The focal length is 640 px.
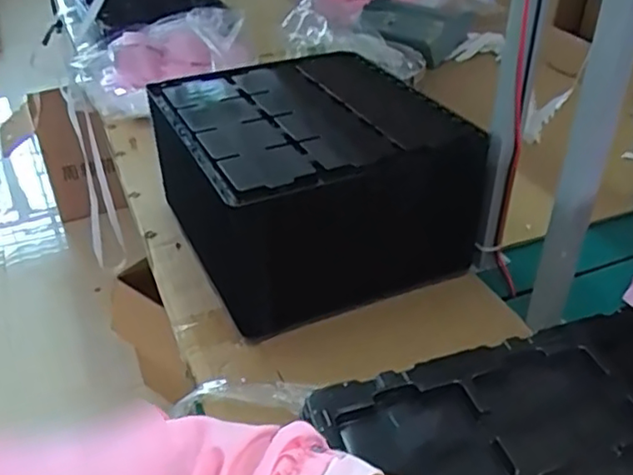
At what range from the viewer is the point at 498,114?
78.7 cm

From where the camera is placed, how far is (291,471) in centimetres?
24.7

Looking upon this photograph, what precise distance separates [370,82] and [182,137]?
1.002 ft

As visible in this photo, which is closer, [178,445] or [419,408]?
[178,445]

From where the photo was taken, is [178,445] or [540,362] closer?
[178,445]

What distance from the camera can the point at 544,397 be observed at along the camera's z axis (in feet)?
1.494

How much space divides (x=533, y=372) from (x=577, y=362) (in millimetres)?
35

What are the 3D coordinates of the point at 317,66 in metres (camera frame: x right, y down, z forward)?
(0.002, -0.271, 1.016)

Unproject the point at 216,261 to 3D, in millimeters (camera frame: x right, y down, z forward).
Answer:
(-115, 27, 739)

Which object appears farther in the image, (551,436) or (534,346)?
(534,346)

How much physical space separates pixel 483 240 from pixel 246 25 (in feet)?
3.259

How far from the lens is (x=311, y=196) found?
0.706 m

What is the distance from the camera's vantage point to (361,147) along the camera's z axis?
0.775 meters

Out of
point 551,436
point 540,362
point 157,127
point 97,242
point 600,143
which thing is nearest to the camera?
point 551,436

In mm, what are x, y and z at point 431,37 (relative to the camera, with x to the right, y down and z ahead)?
(271, -472, 1519)

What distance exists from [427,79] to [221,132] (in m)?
0.786

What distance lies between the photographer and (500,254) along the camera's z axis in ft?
2.958

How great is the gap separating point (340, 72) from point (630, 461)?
2.399 feet

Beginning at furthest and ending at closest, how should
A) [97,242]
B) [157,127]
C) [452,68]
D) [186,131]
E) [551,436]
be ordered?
[97,242]
[452,68]
[157,127]
[186,131]
[551,436]

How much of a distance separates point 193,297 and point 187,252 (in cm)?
10.8

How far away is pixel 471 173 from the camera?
797mm

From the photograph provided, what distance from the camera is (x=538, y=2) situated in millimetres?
712

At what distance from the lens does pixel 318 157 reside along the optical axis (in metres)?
0.744
